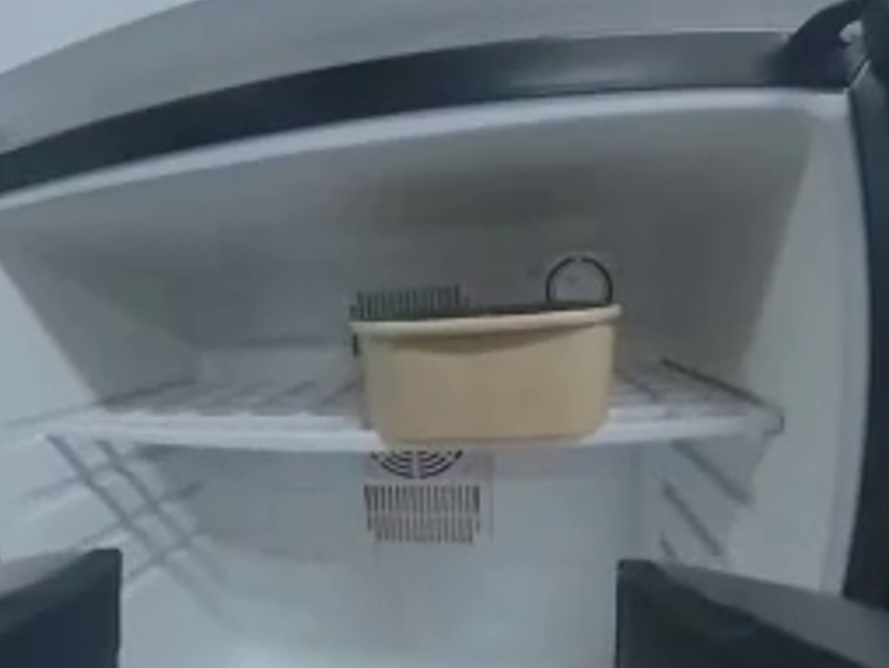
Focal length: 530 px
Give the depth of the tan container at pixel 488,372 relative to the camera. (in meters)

0.185 m

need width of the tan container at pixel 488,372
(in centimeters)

4.5 cm

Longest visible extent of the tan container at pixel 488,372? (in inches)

3.7 in

